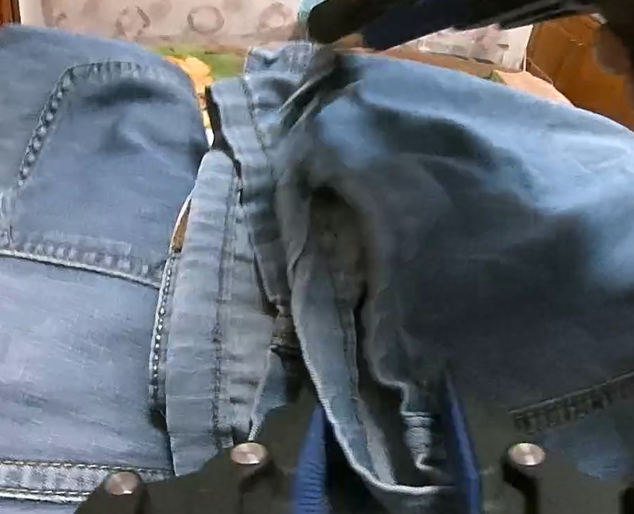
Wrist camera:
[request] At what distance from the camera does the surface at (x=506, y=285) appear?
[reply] It's 0.127 meters away.
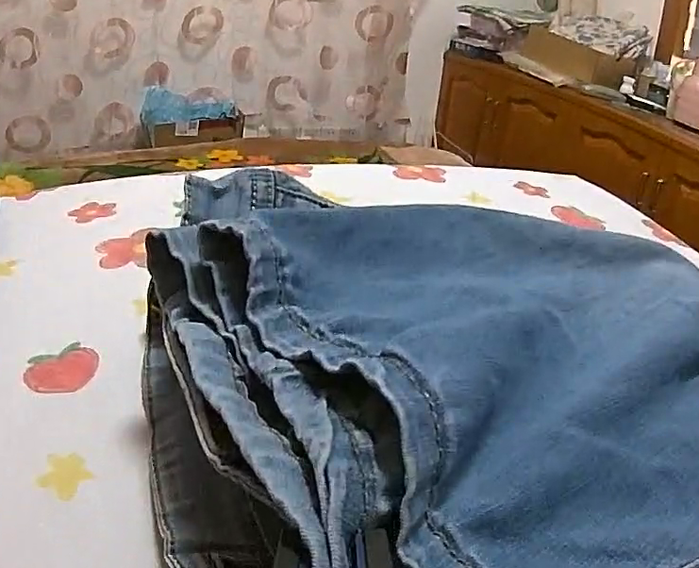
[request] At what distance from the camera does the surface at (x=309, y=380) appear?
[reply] It's 0.141 meters away.
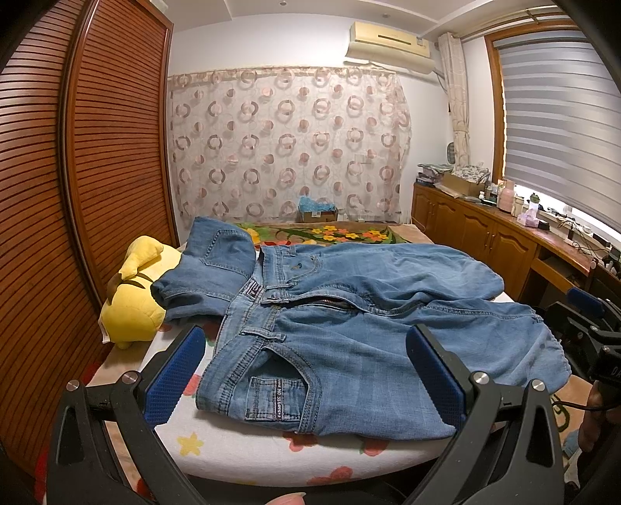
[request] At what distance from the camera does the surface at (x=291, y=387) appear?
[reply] It's 0.230 meters away.
